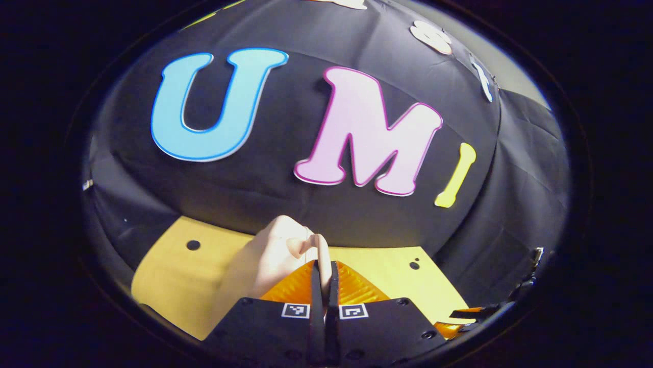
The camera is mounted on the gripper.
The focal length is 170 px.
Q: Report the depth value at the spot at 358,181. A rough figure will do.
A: 0.41 metres or so.
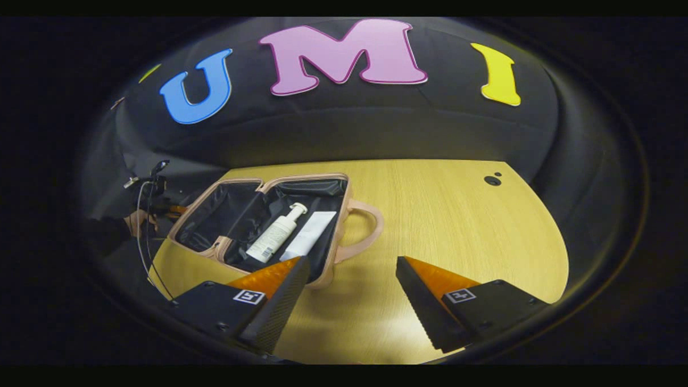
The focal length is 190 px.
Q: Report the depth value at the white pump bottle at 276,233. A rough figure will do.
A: 0.34 metres or so.
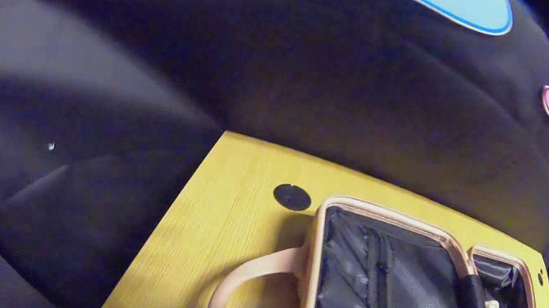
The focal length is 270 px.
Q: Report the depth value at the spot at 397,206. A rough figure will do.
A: 0.42 metres or so.
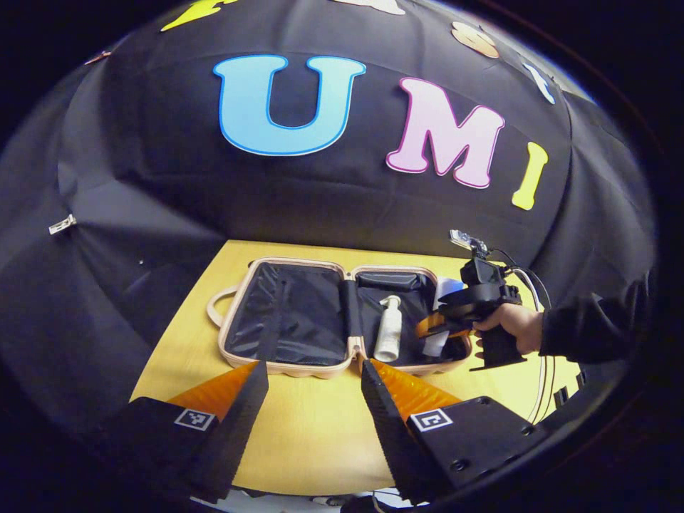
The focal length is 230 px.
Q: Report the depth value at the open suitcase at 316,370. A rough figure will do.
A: 0.33 metres or so.
